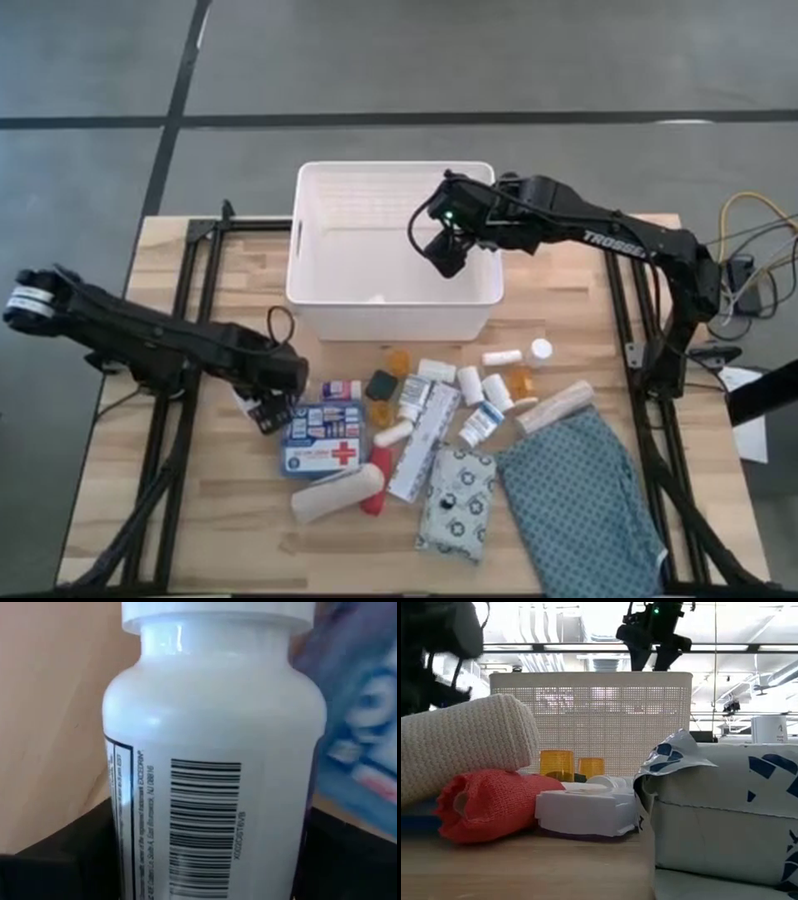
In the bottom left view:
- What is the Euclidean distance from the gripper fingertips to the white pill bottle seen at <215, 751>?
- 57mm.
